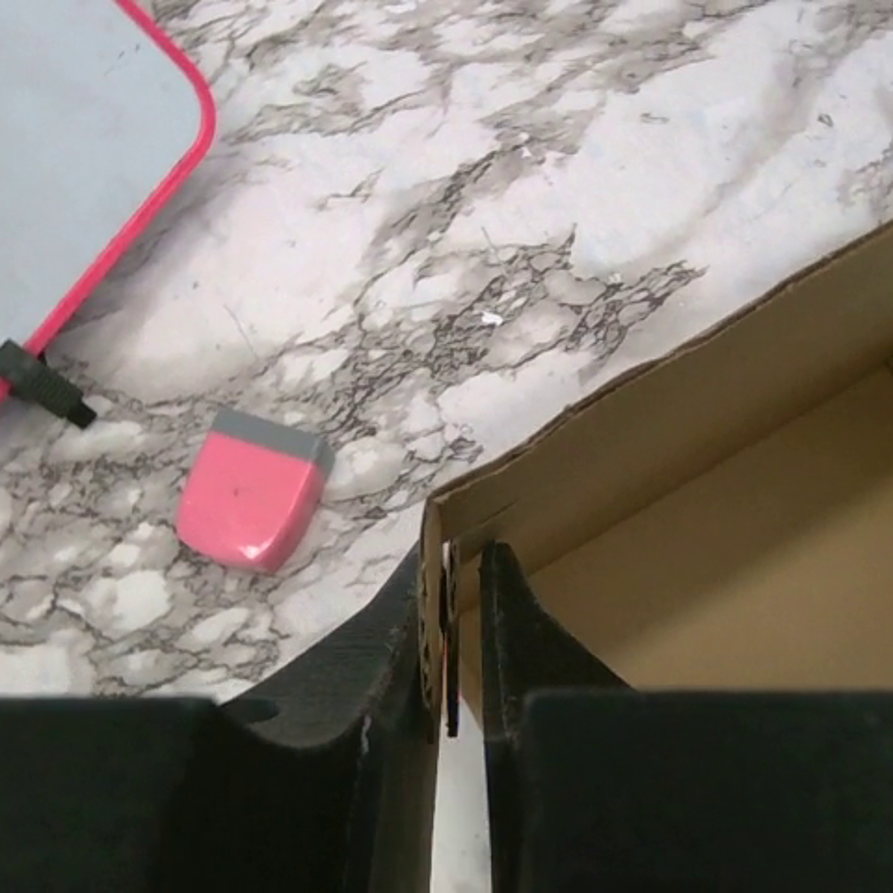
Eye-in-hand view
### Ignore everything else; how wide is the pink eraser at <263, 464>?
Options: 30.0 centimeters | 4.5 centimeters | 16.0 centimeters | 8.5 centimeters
4.5 centimeters

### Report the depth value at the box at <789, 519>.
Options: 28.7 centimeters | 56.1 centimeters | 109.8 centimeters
28.7 centimeters

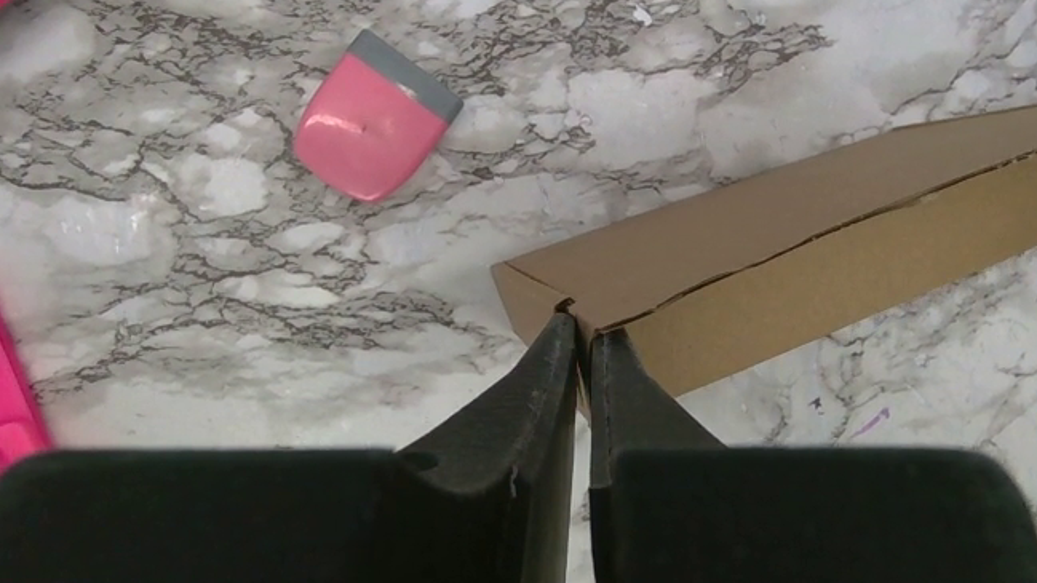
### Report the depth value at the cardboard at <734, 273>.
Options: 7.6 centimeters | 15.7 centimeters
15.7 centimeters

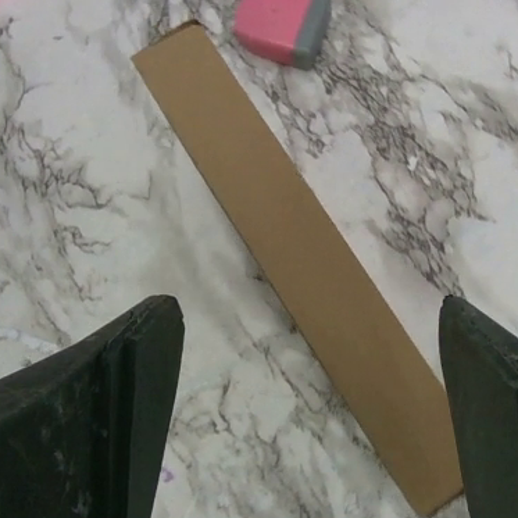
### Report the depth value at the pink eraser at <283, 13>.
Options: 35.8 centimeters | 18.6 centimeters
35.8 centimeters

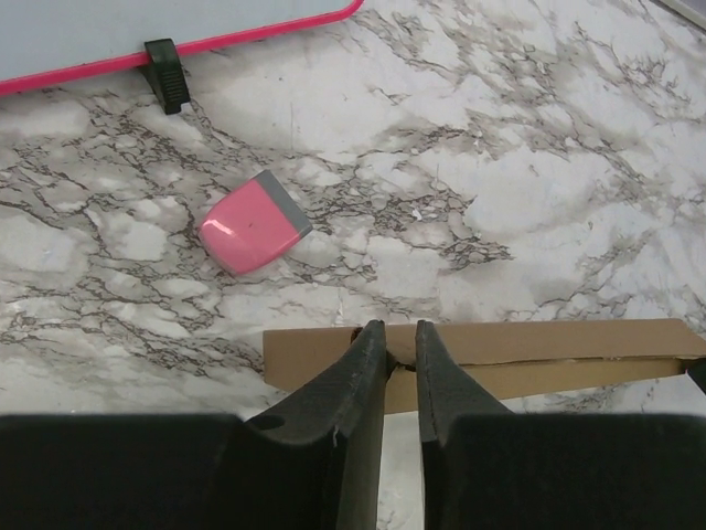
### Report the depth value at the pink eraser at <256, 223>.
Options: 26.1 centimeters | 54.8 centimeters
26.1 centimeters

